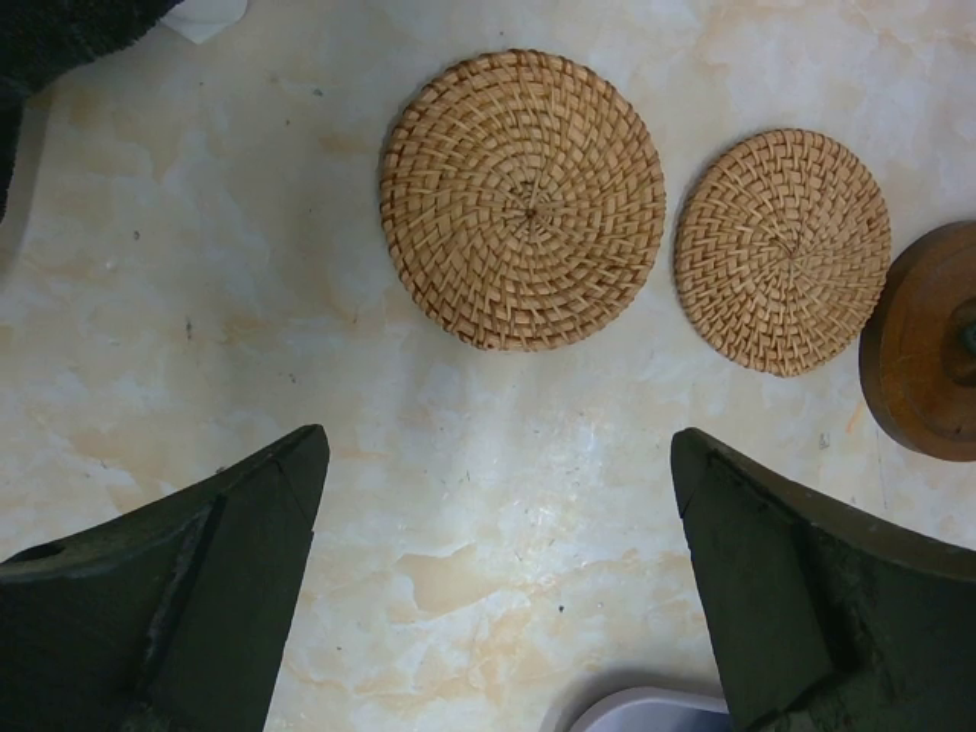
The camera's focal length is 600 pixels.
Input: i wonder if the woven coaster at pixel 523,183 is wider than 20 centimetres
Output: No
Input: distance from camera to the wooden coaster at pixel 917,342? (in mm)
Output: 256 millimetres
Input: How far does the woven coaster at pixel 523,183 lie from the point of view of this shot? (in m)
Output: 0.215 metres
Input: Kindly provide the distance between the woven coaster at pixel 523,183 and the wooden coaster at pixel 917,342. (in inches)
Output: 7.3 inches
